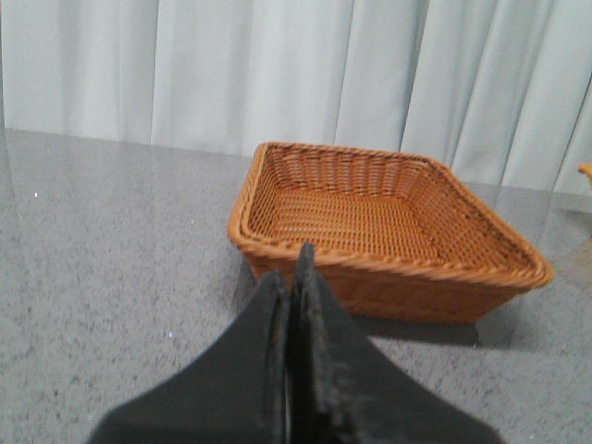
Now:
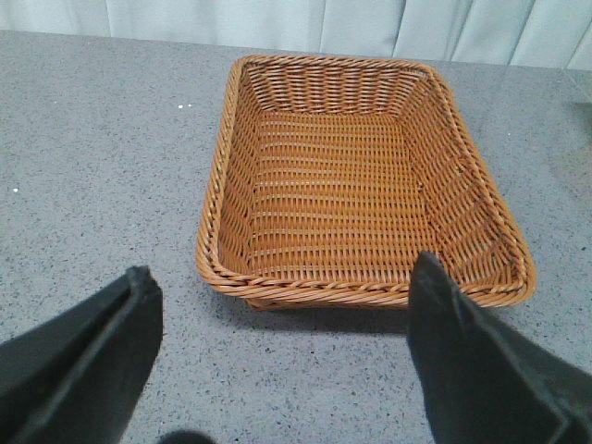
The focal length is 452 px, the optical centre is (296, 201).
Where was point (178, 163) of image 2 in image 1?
[203, 215]
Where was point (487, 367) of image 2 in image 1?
on the gripper
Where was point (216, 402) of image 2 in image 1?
hidden
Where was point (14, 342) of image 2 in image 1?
on the gripper
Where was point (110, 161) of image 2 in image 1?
[141, 209]
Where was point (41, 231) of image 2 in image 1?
[70, 245]
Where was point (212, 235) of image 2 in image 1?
[242, 220]
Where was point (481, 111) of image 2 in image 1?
hidden
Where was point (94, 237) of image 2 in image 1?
[121, 253]
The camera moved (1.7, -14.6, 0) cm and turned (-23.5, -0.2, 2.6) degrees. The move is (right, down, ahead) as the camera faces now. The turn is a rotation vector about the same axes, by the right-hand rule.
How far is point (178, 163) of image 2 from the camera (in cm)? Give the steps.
In image 1: (203, 215)
Lens distortion: small
Corrected for the turn = (203, 215) rotated by (23.5, 0.2, -2.6) degrees = (194, 26)
Parallax in y = 26 − 163 = -137 px
Pixels from centre = 26 − 201 = -175 px
Depth = (focal length × move down − pixels from centre × move ahead) / parallax = (452 × (-14.6) − (-175) × 0) / (-137) = (-6599.2 − 0) / (-137) = -6599.2 / (-137) = 48.2 cm
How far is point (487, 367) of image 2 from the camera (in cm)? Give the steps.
In image 1: it moves with the camera, so can't triangulate
Depth ≈ 8.2 cm
